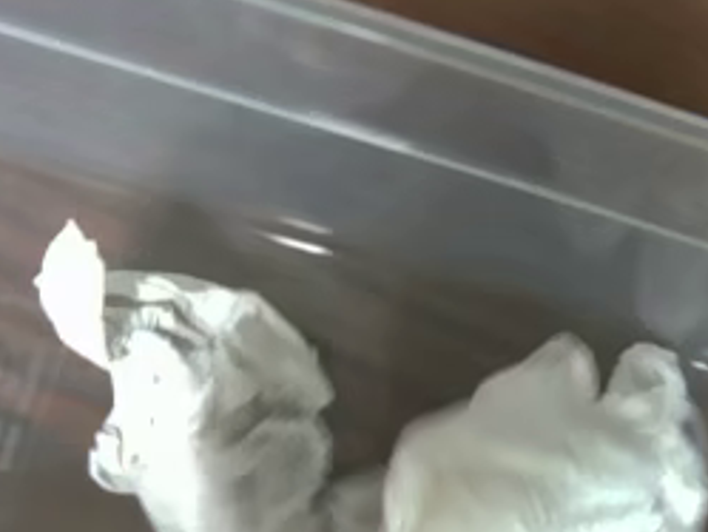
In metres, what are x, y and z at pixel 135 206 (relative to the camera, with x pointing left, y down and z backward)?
(0.052, -0.014, -0.241)

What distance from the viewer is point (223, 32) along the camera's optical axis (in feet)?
0.530

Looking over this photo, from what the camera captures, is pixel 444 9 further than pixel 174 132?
Yes

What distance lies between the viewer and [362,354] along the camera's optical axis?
0.757ft

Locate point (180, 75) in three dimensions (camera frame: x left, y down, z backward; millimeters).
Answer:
(30, -34, -181)

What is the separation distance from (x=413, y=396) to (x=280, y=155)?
0.222 feet

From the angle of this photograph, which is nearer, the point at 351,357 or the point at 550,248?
the point at 550,248

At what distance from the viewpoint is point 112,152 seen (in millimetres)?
232

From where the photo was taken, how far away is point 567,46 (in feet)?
0.861

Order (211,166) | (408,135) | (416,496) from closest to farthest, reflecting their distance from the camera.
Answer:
(408,135) → (416,496) → (211,166)

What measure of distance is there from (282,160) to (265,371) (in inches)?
1.79

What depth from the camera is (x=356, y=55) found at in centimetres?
15.6

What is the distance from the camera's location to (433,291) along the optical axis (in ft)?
0.772

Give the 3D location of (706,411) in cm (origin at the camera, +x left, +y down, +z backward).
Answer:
(-8.9, 3.6, -22.0)

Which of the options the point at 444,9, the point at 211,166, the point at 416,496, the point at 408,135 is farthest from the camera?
the point at 444,9

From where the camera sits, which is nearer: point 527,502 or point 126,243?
point 527,502

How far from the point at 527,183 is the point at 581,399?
0.197 feet

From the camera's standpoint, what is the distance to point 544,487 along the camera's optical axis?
7.64 inches

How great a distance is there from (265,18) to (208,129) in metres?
0.051

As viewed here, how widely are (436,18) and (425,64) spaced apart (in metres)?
0.120

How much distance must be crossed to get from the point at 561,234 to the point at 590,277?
0.023 metres

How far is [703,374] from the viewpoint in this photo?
0.223 m

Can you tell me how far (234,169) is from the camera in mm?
217
